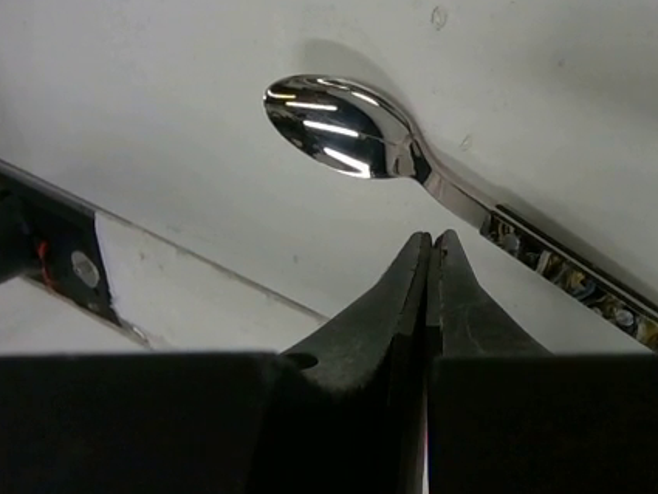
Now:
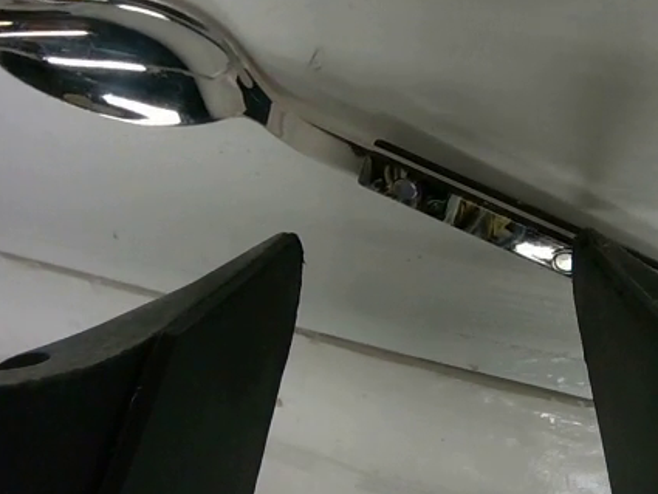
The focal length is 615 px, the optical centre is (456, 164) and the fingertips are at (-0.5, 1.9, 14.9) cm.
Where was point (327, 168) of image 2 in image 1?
[459, 219]
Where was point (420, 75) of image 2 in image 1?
[534, 161]
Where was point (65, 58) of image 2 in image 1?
[312, 121]
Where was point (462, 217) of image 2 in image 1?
[549, 269]
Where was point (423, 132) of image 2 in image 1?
[529, 203]
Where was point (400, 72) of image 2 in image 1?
[521, 157]
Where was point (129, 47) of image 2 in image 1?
[349, 119]
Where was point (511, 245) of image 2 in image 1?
[583, 297]
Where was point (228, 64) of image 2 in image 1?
[406, 136]
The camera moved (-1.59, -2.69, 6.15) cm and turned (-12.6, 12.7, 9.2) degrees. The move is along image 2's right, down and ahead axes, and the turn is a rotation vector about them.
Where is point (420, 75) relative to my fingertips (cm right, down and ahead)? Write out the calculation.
In image 1: (534, 161)
Lens distortion: small
Corrected for the turn = (534, 161) rotated by (12.6, -12.7, -9.2) degrees = (385, 22)
Shift in y = 22 − 75 = -53 px
Pixels from centre = 22 − 164 = -142 px
Depth = (focal length × move down − pixels from centre × move ahead) / shift = (615 × (-2.69) − (-142) × 6.15) / (-53) = (-1654.35 − (-873.3)) / (-53) = -781.05 / (-53) = 14.7 cm
Right of the camera = (x − centre x) × depth / focal length = (420 − 456) × 14.7 / 615 = -0.9 cm
Down from the camera = (y − centre y) × depth / focal length = (75 − 164) × 14.7 / 615 = -2.1 cm
From the fingertips = (right, down, depth) − fingertips = (-0.9, -2.1, 14.7) − (-0.5, 1.9, 14.9) = (-0.4, -4.0, -0.2) cm
Between the fingers? no
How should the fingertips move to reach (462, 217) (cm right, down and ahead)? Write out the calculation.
In image 1: (549, 269)
Lens distortion: small
Corrected for the turn = (549, 269) rotated by (12.6, -12.7, -9.2) degrees = (416, 127)
Shift in y = 127 − 217 = -90 px
Pixels from centre = 127 − 164 = -37 px
Depth = (focal length × move down − pixels from centre × move ahead) / shift = (615 × (-2.69) − (-37) × 6.15) / (-90) = (-1654.35 − (-227.55)) / (-90) = -1426.8 / (-90) = 15.9 cm
Right of the camera = (x − centre x) × depth / focal length = (462 − 456) × 15.9 / 615 = 0.2 cm
Down from the camera = (y − centre y) × depth / focal length = (217 − 164) × 15.9 / 615 = 1.4 cm
From the fingertips = (right, down, depth) − fingertips = (0.2, 1.4, 15.9) − (-0.5, 1.9, 14.9) = (0.7, -0.5, 1.0) cm
Between the fingers? maybe
